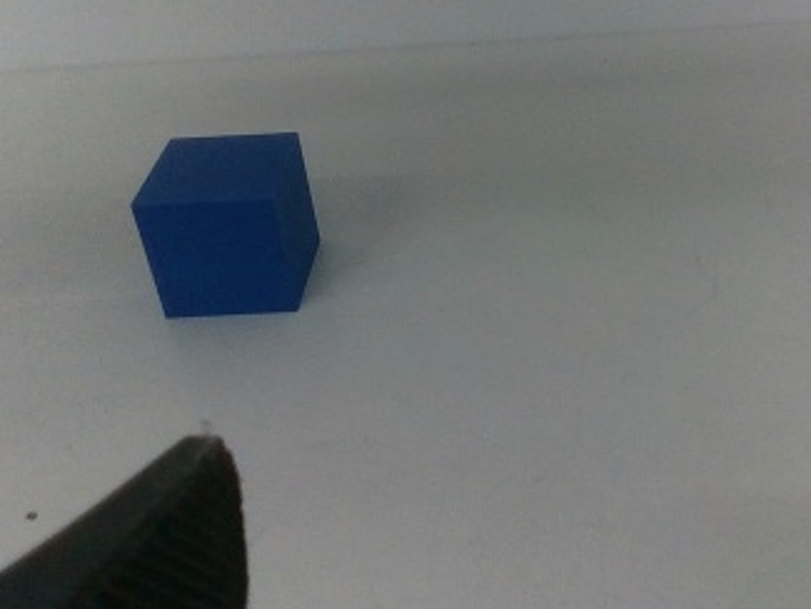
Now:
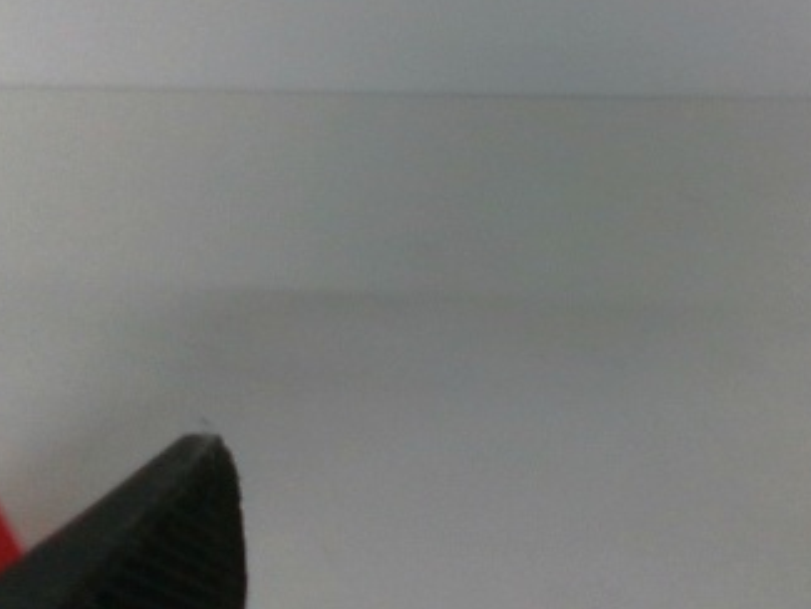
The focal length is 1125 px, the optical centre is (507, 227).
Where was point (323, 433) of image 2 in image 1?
[57, 347]
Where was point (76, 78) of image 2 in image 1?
out of view
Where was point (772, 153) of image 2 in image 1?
[520, 85]
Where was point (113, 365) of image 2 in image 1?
out of view
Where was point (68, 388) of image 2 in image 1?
out of view
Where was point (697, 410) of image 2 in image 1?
[448, 286]
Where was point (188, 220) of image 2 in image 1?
out of view
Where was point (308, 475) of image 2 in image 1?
[38, 383]
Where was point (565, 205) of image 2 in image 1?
[319, 141]
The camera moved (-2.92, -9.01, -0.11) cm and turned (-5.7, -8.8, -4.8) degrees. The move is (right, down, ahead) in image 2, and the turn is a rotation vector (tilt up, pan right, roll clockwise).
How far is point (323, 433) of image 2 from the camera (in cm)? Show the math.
Match in image 1: (57, 347)
Lens distortion: small
Corrected for the turn = (57, 347) rotated by (5.7, 8.8, 4.8) degrees = (245, 202)
Shift in y = 202 − 433 = -231 px
Pixels from centre = 202 − 227 = -25 px
Depth = (focal length × move down − pixels from centre × move ahead) ÷ shift = (1125 × (-9.01) − (-25) × (-0.11)) ÷ (-231) = (-10136.25 − 2.75) ÷ (-231) = -10139 ÷ (-231) = 43.9 cm
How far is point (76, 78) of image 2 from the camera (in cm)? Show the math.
Match in image 1: out of view, so can't triangulate
Depth ≈ 68.1 cm
